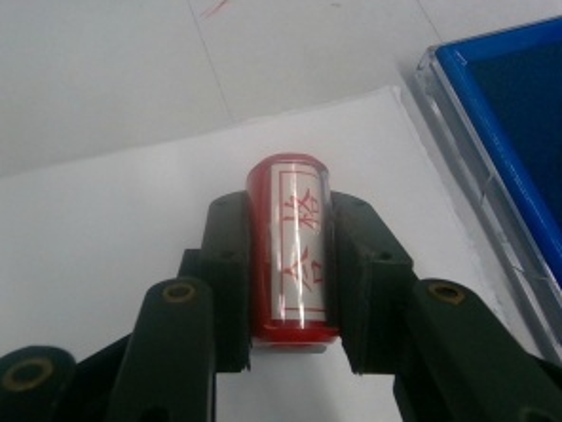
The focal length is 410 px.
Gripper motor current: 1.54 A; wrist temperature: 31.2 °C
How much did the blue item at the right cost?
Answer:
Can't tell from the photo
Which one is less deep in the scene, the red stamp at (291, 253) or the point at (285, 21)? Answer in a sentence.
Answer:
Of the red stamp at (291, 253) and the point at (285, 21), the camera is closer to the red stamp at (291, 253).
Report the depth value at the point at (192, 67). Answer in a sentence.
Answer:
From where the picture was taken, the point at (192, 67) is about 6.1 inches away.
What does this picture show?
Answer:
A dark robotic gripper holds a small red cylinder with a white label over a sheet of white paper, with a blue, clear-edged case at the right.
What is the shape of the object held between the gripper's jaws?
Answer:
Cylindrical
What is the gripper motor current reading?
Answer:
1.54 A
